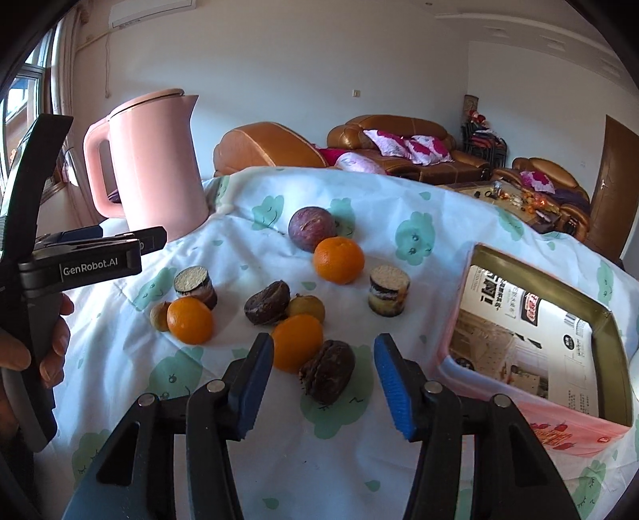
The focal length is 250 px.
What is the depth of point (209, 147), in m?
1.839
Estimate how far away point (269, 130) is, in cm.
111.8
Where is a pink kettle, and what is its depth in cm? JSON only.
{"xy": [147, 132], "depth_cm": 21.1}
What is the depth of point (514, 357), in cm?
15.0
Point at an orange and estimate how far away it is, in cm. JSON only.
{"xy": [338, 257], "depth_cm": 21.4}
